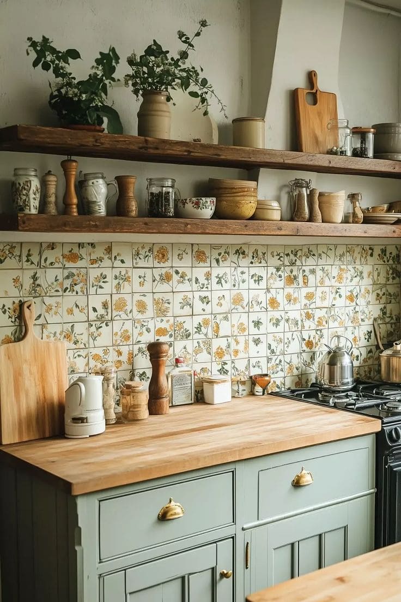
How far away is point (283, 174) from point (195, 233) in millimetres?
681

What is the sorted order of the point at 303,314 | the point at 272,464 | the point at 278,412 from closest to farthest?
1. the point at 272,464
2. the point at 278,412
3. the point at 303,314

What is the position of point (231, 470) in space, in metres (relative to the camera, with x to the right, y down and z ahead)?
(0.11, 0.58, 2.32)

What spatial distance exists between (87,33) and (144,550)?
1915 mm

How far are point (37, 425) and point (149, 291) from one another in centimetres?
75

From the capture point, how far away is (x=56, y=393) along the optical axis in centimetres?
255

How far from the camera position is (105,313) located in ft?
9.12

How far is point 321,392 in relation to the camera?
3.20 meters

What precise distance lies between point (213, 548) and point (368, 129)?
6.66ft

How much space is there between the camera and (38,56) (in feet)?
7.89

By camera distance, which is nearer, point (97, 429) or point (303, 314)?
point (97, 429)

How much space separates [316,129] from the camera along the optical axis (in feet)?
10.3

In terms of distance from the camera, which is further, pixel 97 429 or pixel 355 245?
pixel 355 245

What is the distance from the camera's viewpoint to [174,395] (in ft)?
9.70

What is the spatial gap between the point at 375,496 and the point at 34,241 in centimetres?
168

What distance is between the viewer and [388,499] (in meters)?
2.71

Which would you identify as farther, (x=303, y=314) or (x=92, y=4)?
(x=303, y=314)

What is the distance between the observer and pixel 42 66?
2.42m

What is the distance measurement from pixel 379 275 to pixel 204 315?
1.16m

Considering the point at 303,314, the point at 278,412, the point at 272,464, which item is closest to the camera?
the point at 272,464

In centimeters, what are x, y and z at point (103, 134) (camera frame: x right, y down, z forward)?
(-35, -59, 242)

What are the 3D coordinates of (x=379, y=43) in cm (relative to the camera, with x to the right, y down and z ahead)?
(95, -136, 359)

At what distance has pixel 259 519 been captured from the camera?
7.85 ft
